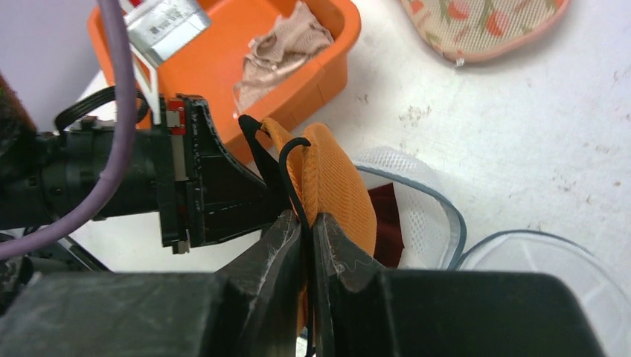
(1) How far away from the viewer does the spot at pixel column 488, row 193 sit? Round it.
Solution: 33 centimeters
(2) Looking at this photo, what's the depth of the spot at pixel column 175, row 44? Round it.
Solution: 18 centimeters
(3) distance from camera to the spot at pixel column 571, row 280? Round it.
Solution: 28 centimeters
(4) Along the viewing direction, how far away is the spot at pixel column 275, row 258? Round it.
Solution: 9 centimeters
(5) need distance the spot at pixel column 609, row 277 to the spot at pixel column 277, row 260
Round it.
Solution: 33 centimeters
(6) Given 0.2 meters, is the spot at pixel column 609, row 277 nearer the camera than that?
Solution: No
